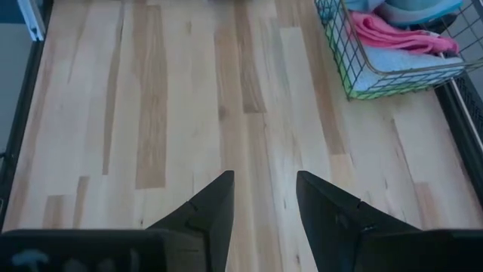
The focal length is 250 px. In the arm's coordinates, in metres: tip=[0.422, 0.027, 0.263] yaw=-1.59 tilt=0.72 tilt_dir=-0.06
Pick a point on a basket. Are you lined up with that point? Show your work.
Basket: at (370, 83)
Where the gripper would land if it went straight down: (243, 215)
Error right in the picture ≈ 0.187 m
Error up in the picture ≈ 0.184 m
Picture right, in the arm's axes = (cos(yaw), sin(yaw)) = (cos(-1.59), sin(-1.59)) = (-0.019, -1.000)
Picture up, in the arm's axes = (-sin(yaw), cos(yaw)) = (1.000, -0.019)
Move = error right · picture right + error up · picture up = 0.187 · (-0.019, -1.000) + 0.184 · (1.000, -0.019) = (0.180, -0.190) m
New position = tip + move = (0.422, 0.027) + (0.180, -0.190) = (0.602, -0.163) m
Distance to move = √(0.180² + (-0.190)²) = 0.262 m
Lined up (within 0.02 m)? 0.262 ≥ 0.02, so no
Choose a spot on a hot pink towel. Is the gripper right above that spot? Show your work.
Hot pink towel: at (378, 34)
Where the gripper would land if it went straight down: (243, 215)
Error right in the picture ≈ 0.195 m
Error up in the picture ≈ 0.248 m
Picture right, in the arm's axes = (cos(yaw), sin(yaw)) = (cos(-1.59), sin(-1.59)) = (-0.019, -1.000)
Picture up, in the arm's axes = (-sin(yaw), cos(yaw)) = (1.000, -0.019)
Move = error right · picture right + error up · picture up = 0.195 · (-0.019, -1.000) + 0.248 · (1.000, -0.019) = (0.244, -0.200) m
New position = tip + move = (0.422, 0.027) + (0.244, -0.200) = (0.666, -0.173) m
Distance to move = √(0.244² + (-0.200)²) = 0.315 m
Lined up (within 0.02 m)? 0.315 ≥ 0.02, so no
